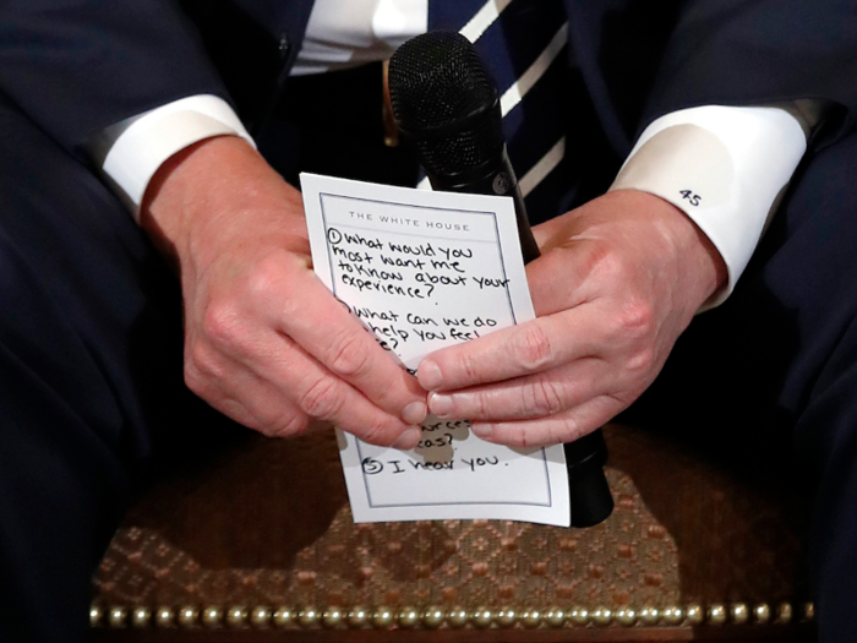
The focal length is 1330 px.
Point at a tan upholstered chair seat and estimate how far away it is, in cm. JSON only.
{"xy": [454, 568], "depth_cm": 75.6}
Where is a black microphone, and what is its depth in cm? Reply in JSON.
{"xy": [480, 167], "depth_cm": 60.8}
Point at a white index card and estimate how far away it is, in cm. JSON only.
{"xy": [419, 316], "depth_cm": 63.9}
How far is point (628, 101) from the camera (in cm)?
83.6
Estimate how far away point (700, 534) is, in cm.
75.0
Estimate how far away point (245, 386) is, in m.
0.694
